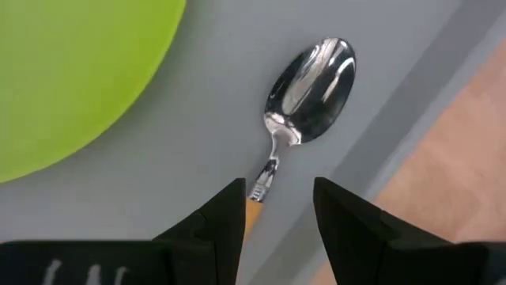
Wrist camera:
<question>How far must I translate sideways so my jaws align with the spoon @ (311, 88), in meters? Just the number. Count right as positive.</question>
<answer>+0.022</answer>
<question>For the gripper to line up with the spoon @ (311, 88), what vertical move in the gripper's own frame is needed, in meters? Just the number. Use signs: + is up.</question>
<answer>+0.034</answer>
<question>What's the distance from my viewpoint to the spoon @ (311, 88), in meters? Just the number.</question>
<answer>0.147</answer>
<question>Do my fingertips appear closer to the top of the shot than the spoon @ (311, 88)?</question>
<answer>no</answer>
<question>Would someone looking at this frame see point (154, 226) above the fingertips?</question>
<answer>no</answer>
